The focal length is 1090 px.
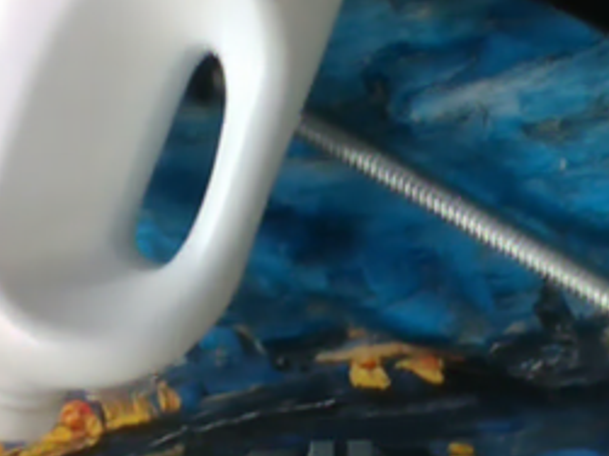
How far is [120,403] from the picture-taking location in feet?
1.536

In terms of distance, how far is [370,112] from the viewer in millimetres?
414

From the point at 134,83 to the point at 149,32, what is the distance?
1.7cm

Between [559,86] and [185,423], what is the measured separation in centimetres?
20.6

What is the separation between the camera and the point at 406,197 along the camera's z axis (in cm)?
40.4

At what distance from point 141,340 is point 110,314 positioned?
13 millimetres

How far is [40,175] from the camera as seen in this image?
1.092ft

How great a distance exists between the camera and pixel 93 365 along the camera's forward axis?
0.342 meters

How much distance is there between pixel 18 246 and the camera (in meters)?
0.334

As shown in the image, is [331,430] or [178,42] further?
[331,430]

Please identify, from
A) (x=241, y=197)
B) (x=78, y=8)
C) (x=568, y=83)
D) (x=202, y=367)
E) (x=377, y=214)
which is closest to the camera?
(x=78, y=8)

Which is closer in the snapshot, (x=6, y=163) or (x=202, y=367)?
(x=6, y=163)

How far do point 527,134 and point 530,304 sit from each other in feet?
0.211

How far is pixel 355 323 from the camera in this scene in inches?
17.01

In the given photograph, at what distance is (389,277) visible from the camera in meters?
0.423

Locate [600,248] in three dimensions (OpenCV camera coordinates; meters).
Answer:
(0.109, 0.008, 0.400)

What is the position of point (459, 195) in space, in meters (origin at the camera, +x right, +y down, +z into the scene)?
(0.057, -0.012, 0.401)

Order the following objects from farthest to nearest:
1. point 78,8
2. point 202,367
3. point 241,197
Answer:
point 202,367 > point 241,197 > point 78,8

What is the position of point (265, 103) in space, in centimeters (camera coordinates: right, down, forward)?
(-1.2, -3.8, 33.6)

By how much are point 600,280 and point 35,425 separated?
200mm

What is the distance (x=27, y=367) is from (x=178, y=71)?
0.102 metres

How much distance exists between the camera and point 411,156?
16.23 inches

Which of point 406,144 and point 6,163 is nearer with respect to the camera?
point 6,163
